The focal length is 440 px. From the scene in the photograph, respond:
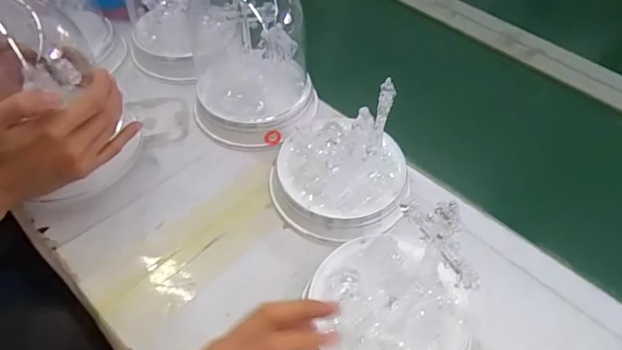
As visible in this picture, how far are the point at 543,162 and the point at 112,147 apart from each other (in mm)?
638

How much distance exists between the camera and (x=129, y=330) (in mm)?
404

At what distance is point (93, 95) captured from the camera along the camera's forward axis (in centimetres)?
44.0

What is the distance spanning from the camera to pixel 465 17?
2.313 ft

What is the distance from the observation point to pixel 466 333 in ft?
1.19

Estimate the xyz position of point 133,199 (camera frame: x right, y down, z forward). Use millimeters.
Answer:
(-184, 25, 478)

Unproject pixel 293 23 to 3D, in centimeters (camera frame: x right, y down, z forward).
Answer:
(-1.9, -17.6, 50.8)

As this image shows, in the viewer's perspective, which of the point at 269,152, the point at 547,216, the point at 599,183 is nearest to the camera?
the point at 269,152

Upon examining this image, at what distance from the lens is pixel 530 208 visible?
29.60 inches

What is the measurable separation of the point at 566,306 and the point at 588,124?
1.127 ft

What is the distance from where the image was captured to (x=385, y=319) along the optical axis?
1.187 ft

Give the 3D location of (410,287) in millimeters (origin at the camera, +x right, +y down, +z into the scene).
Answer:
(85, 96, 369)

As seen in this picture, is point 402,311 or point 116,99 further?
point 116,99

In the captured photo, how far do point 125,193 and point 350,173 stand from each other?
0.784 feet

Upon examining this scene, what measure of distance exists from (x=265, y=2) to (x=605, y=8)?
34.03 inches

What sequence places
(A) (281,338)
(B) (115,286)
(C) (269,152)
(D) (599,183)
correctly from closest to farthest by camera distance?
(A) (281,338) → (B) (115,286) → (C) (269,152) → (D) (599,183)

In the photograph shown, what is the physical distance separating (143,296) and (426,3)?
62.9 cm

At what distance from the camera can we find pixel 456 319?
1.195 ft

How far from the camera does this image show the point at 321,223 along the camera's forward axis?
432mm

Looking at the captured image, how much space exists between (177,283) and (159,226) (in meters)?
0.07

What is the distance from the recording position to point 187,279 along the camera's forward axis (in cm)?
42.8

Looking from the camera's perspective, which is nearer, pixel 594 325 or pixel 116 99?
pixel 594 325
